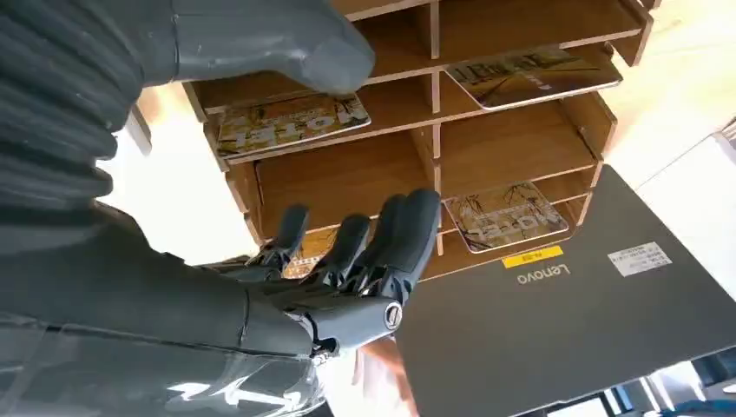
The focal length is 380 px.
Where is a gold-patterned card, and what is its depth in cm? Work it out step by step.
Location: (507, 216)
Endpoints: (457, 227), (550, 204)
Size in pixels = √((550 − 457)² + (227 − 204)²) = 96 px
True size ≈ 5.5 cm
Distance = focal length × true size / size in pixels = 380 × 5.5 / 96 = 21.8 cm
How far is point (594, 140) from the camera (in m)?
0.223
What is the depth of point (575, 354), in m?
0.358
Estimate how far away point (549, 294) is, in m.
0.397
